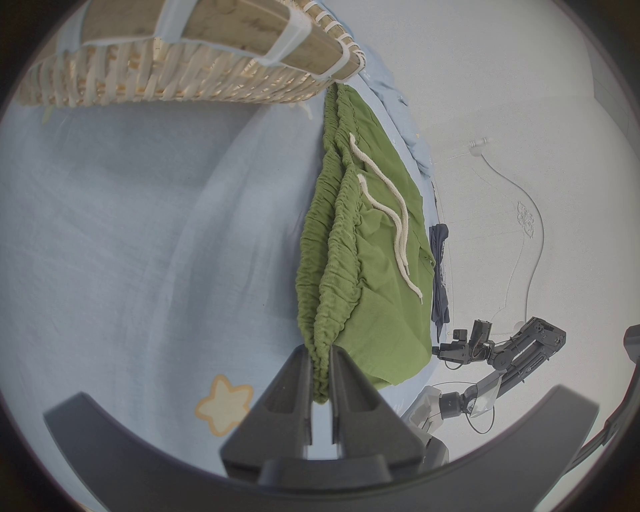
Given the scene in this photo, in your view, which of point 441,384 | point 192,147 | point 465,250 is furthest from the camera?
point 465,250

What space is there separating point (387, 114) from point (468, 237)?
2.674ft

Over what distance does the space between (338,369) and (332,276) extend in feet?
0.16

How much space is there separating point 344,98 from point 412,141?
25.44 inches

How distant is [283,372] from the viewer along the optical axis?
6.3cm

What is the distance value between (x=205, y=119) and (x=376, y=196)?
162 millimetres

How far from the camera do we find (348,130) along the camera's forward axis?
0.16 meters

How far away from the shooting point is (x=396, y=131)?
21.15 inches

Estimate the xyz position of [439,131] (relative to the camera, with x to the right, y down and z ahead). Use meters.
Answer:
(1.053, -1.096, 1.122)

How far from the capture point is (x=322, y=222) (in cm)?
11.7

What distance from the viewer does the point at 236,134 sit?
0.09m

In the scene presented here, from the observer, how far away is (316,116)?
15.6 centimetres

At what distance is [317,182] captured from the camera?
0.13m

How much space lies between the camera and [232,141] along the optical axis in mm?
89

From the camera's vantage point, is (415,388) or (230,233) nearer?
(230,233)

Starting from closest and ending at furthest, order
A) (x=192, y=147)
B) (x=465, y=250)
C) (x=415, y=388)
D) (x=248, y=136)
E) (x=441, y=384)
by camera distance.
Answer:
(x=192, y=147)
(x=248, y=136)
(x=415, y=388)
(x=441, y=384)
(x=465, y=250)

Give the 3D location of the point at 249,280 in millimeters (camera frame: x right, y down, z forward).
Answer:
(-39, 14, 91)

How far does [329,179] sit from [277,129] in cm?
5.8

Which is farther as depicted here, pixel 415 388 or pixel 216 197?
pixel 415 388

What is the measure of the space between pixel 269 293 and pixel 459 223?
3.957 ft

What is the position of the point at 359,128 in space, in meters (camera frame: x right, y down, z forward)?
(0.049, -0.157, 0.180)

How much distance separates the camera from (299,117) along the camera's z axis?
0.14 m

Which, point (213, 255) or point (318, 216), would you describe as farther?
point (318, 216)
